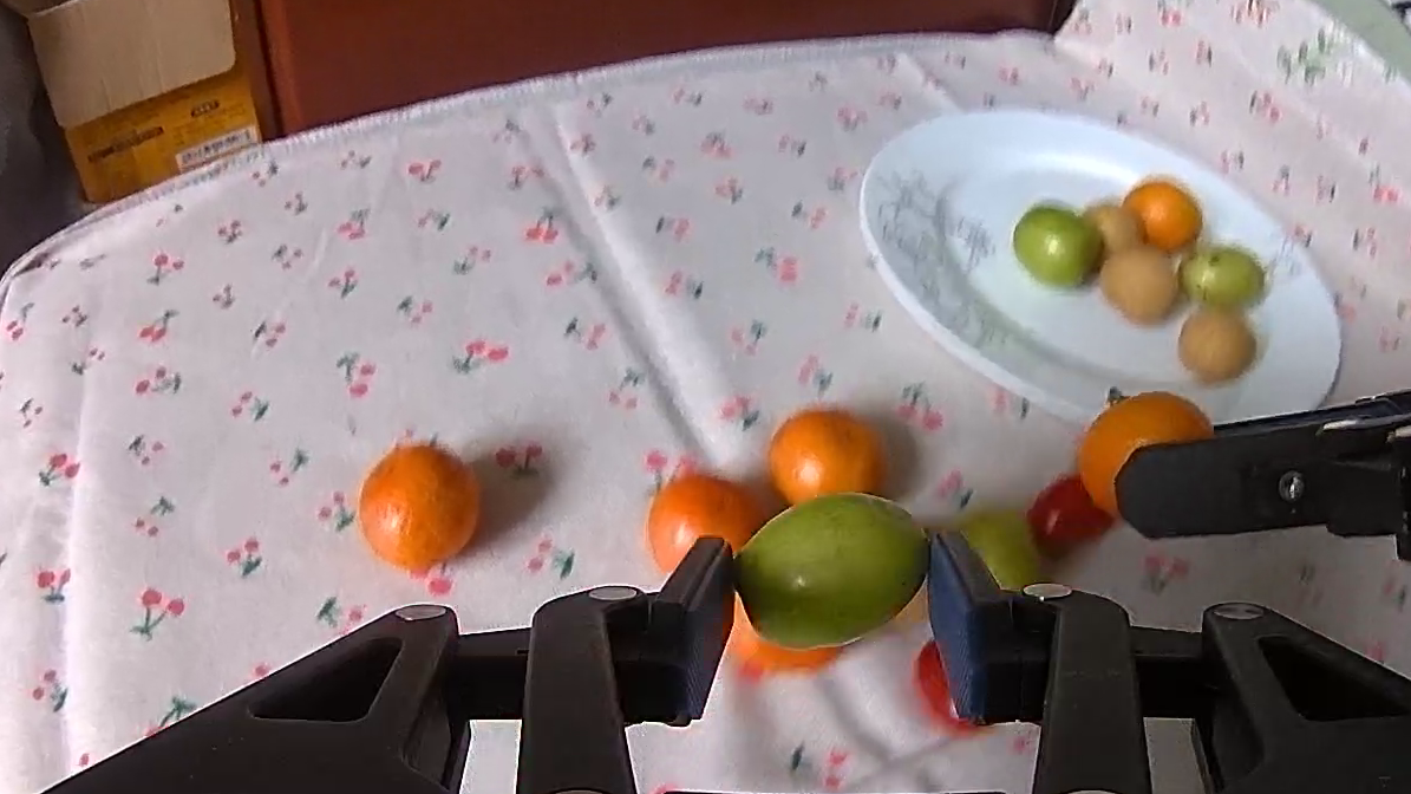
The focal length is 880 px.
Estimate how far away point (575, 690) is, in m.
0.08
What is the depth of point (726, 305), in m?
0.30
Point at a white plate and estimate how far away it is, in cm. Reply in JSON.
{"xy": [951, 189], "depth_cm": 36.0}
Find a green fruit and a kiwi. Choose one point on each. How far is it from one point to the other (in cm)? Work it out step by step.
Green fruit: pixel (833, 568), depth ≈ 13.6 cm
Kiwi: pixel (1141, 286), depth ≈ 30.7 cm
Offset in the image plane ≈ 12.4 cm
Depth offset = 30.7 − 13.6 = 17.1 cm
Straight-line distance = √(offset in the image plane² + depth offset²) = √(12.4² + 17.1²) = 21.1 cm
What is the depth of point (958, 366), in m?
0.29
